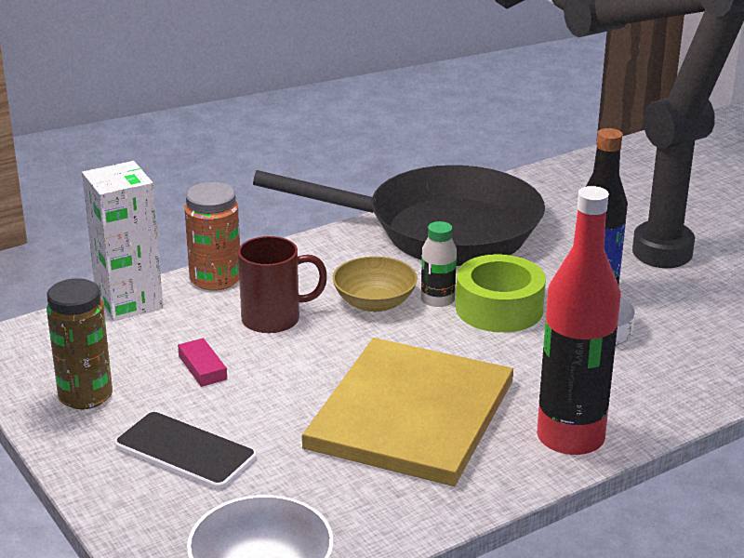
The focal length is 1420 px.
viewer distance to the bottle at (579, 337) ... 1.5 m.
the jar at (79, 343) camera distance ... 1.6 m.
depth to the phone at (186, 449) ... 1.5 m.
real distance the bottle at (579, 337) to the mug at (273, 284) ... 0.4 m.
